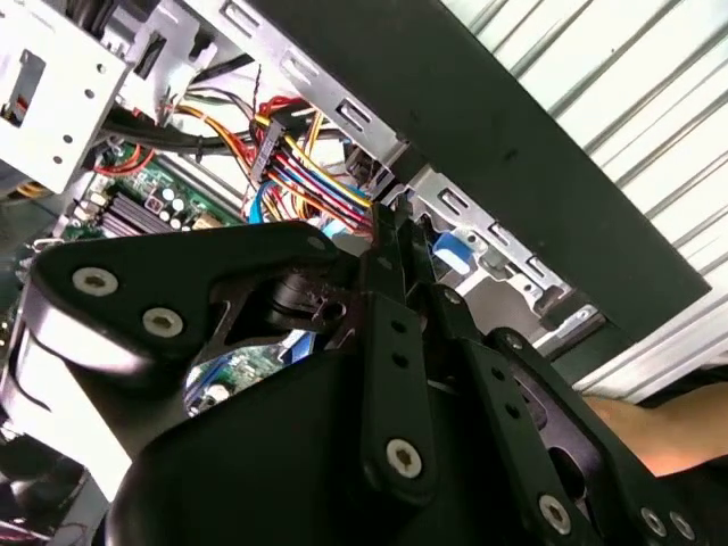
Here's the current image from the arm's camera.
Input: distance the spot at pixel [652, 79] and the spot at pixel [378, 416]
Measure in millimetres.
Output: About 335 millimeters.
Input: Which is more close to camera, the spot at pixel [93, 420] or the spot at pixel [652, 79]?
Output: The spot at pixel [93, 420].
Input: What distance separates the spot at pixel [52, 75] from the spot at pixel [385, 406] in millimetres?
Output: About 158 millimeters.
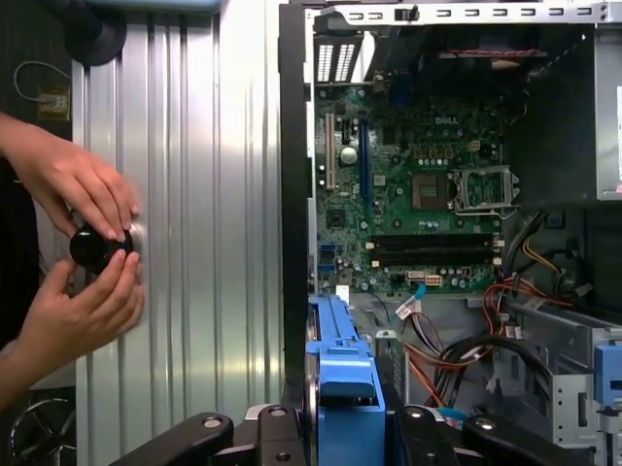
Input: distance the spot at pixel [35, 87] and the spot at pixel [522, 41]
Measure in millimetres.
Output: About 1490 millimeters.
Input: Which is more close to camera, the spot at pixel [601, 269] or the spot at pixel [35, 87]?
Output: The spot at pixel [601, 269].
Input: What distance separates the spot at pixel [17, 434] from the spot at pixel [215, 215] in millimetres?
Output: About 1239 millimeters.
